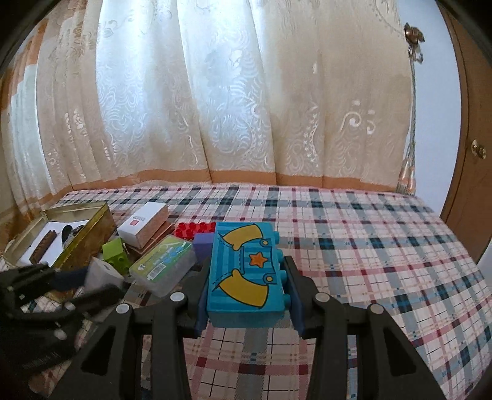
Q: How wide must the gripper open to fit around the turquoise plastic toy train block seen at (246, 296), in mm? Digits only.
A: 42
Q: Depth to the turquoise plastic toy train block seen at (246, 296), please. In mm, please. Digits only.
A: 86
